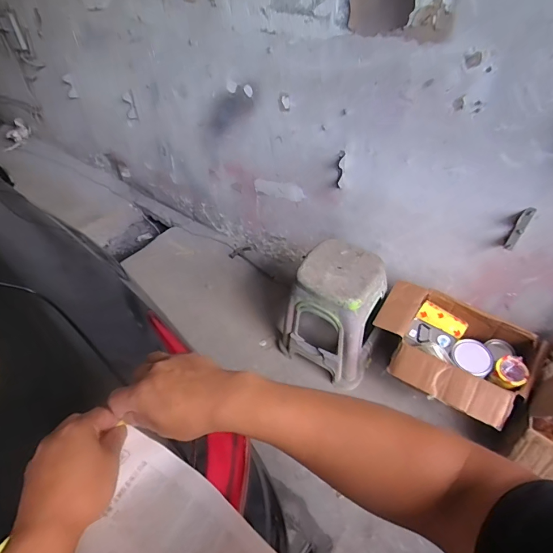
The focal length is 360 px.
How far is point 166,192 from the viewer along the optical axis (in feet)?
8.38

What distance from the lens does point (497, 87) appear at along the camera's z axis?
101.7 cm

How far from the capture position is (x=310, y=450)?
311 mm

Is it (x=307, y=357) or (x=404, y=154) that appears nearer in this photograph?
(x=404, y=154)

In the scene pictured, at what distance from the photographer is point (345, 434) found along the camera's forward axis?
1.000 ft

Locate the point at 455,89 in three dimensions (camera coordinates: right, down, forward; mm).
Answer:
(536, -559, 1079)

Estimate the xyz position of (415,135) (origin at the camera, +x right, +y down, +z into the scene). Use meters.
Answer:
(0.479, -0.489, 1.244)

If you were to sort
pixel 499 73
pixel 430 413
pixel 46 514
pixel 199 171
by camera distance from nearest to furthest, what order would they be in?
pixel 46 514
pixel 499 73
pixel 430 413
pixel 199 171

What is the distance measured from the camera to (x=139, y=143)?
2.41 m

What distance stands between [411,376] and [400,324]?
0.677ft

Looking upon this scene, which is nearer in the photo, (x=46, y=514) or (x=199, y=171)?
(x=46, y=514)

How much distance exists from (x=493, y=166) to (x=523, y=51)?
1.012 feet

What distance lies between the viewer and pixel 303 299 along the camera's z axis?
4.533 feet

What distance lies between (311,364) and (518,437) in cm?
77.6

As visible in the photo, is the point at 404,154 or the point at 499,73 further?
the point at 404,154

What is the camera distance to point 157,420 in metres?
0.33

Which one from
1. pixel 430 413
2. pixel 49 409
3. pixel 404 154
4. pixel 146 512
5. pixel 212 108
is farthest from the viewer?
pixel 212 108

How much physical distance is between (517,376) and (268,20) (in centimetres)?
156.2

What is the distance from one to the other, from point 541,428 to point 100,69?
113.91 inches

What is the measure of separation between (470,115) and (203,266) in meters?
1.47

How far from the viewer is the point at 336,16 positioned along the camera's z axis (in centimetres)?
117.3

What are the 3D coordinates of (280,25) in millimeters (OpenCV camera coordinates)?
(13, -916, 1313)

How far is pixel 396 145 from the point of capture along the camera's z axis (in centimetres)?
131.7
